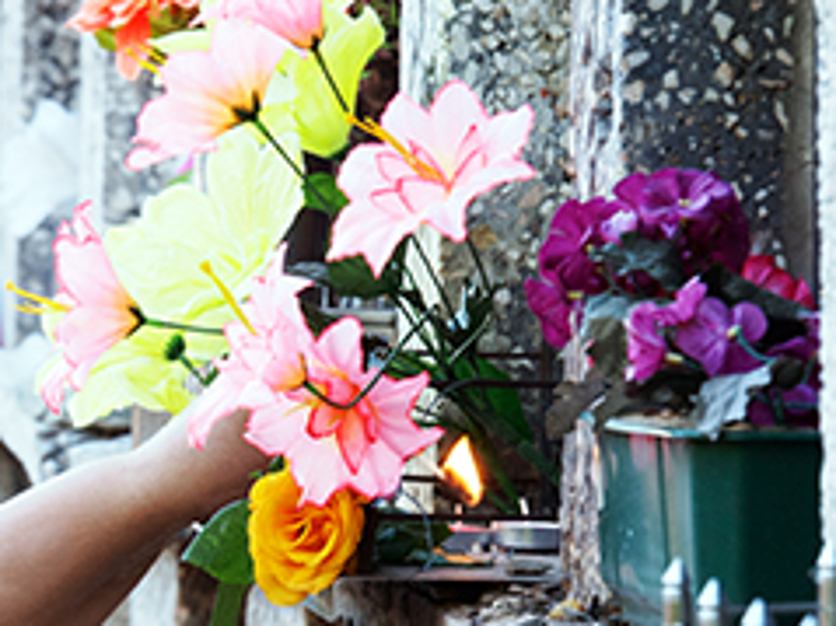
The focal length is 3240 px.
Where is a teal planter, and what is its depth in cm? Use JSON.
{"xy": [708, 512], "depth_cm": 180.4}
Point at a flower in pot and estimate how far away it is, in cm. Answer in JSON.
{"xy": [690, 386], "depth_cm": 184.9}
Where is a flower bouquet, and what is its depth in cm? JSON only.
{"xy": [680, 306], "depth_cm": 181.1}
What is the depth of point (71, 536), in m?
2.090
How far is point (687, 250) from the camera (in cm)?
185.1
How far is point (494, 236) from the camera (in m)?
2.177
